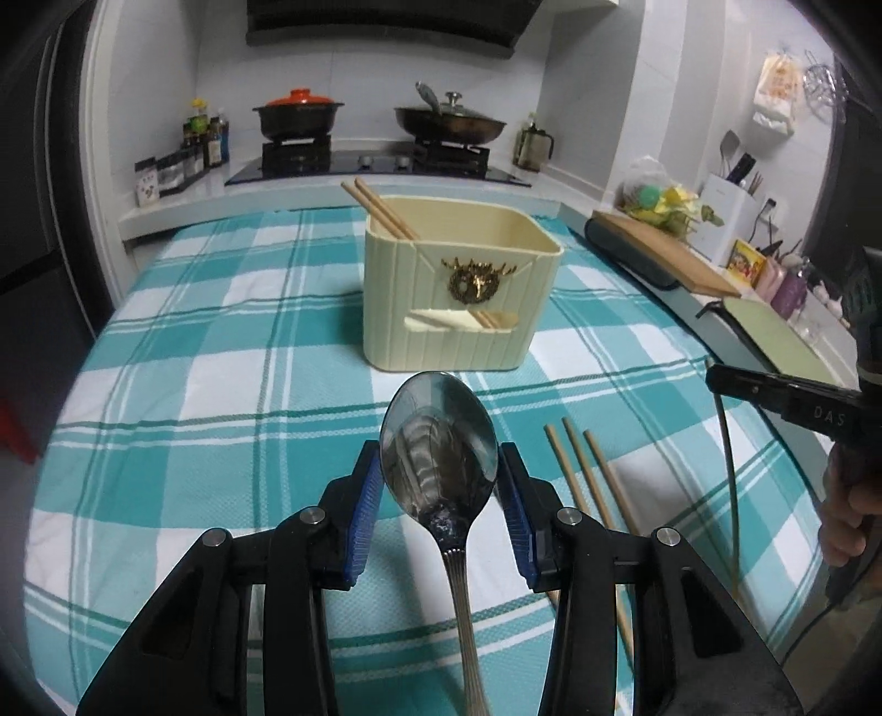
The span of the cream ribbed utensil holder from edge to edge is 15 centimetres.
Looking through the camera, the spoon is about 11 centimetres away.
